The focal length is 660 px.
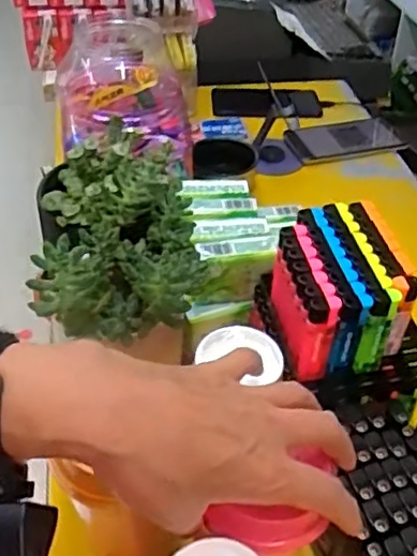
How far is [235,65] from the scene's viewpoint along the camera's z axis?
106.6 centimetres

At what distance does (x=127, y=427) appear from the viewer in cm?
27.7

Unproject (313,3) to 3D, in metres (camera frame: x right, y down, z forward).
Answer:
(0.204, -0.532, 1.235)

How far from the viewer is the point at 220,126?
82.9 cm

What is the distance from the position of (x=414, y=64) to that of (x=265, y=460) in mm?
2051

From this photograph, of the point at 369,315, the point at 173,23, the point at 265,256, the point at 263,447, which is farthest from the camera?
the point at 173,23

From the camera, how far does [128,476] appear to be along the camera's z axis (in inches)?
11.03

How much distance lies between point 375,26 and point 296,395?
253.6 centimetres

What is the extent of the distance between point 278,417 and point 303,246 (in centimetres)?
16.8

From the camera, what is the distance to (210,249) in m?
0.551

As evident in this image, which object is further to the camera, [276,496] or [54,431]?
[276,496]

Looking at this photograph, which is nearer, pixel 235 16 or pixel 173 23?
pixel 173 23

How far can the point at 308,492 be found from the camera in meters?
0.329

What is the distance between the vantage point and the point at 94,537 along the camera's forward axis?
45.3cm

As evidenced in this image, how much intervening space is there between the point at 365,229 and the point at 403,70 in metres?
1.766

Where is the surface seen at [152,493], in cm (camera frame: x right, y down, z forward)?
(-2.4, 9.1, 29.1)

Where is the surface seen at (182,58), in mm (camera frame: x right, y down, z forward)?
(-34, -292, 857)

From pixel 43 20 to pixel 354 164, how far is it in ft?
1.642

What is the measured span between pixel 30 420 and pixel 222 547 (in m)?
0.132

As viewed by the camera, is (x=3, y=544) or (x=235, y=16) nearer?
(x=3, y=544)

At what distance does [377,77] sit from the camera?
3.630 feet

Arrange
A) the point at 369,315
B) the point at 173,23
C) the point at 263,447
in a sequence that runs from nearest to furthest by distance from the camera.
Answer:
the point at 263,447 < the point at 369,315 < the point at 173,23

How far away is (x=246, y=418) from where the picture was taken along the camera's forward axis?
1.041 feet
